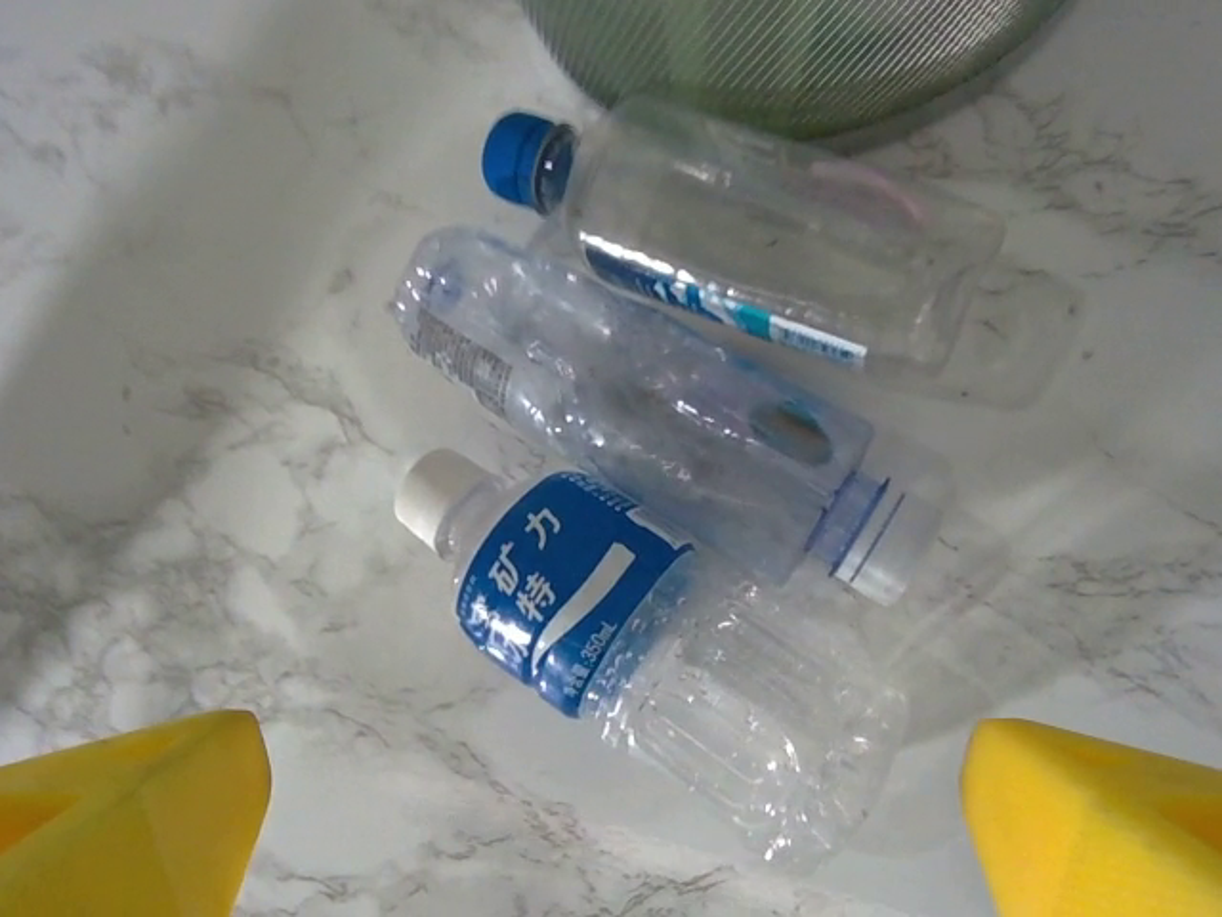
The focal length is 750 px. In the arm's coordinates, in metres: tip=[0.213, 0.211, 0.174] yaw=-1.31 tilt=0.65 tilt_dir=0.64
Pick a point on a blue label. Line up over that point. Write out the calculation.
Blue label: at (558, 577)
Where the gripper would land: (739, 664)
Gap right in the picture ~ -0.044 m
Gap up in the picture ~ 0.024 m
Picture right, in the arm's axes = (cos(yaw), sin(yaw)) = (cos(-1.31), sin(-1.31)) = (0.258, -0.966)
Picture up, in the arm's axes = (-sin(yaw), cos(yaw)) = (0.966, 0.258)
Move = gap right * picture right + gap up * picture up = -0.044 * (0.258, -0.966) + 0.024 * (0.966, 0.258) = (0.012, 0.049) m
New position = tip + move = (0.213, 0.211) + (0.012, 0.049) = (0.225, 0.260) m
Length of the move = sqrt(0.012**2 + 0.049**2) = 0.050 m
Already lined up (within 0.02 m)? 0.050 >= 0.02, so no
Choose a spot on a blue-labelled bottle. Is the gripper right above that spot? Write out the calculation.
Blue-labelled bottle: at (837, 258)
Where the gripper would land: (739, 664)
Gap right in the picture ~ 0.032 m
Gap up in the picture ~ 0.113 m
Picture right, in the arm's axes = (cos(yaw), sin(yaw)) = (cos(-1.31), sin(-1.31)) = (0.258, -0.966)
Picture up, in the arm's axes = (-sin(yaw), cos(yaw)) = (0.966, 0.258)
Move = gap right * picture right + gap up * picture up = 0.032 * (0.258, -0.966) + 0.113 * (0.966, 0.258) = (0.117, -0.002) m
New position = tip + move = (0.213, 0.211) + (0.117, -0.002) = (0.330, 0.209) m
Length of the move = sqrt(0.117**2 + (-0.002)**2) = 0.117 m
Lined up (within 0.02 m)? 0.117 >= 0.02, so no
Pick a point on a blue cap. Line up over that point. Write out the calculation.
Blue cap: at (516, 142)
Where the gripper would land: (739, 664)
Gap right in the picture ~ -0.067 m
Gap up in the picture ~ 0.167 m
Picture right, in the arm's axes = (cos(yaw), sin(yaw)) = (cos(-1.31), sin(-1.31)) = (0.258, -0.966)
Picture up, in the arm's axes = (-sin(yaw), cos(yaw)) = (0.966, 0.258)
Move = gap right * picture right + gap up * picture up = -0.067 * (0.258, -0.966) + 0.167 * (0.966, 0.258) = (0.144, 0.108) m
New position = tip + move = (0.213, 0.211) + (0.144, 0.108) = (0.357, 0.319) m
Length of the move = sqrt(0.144**2 + 0.108**2) = 0.180 m
Already lined up (within 0.02 m)? 0.180 >= 0.02, so no
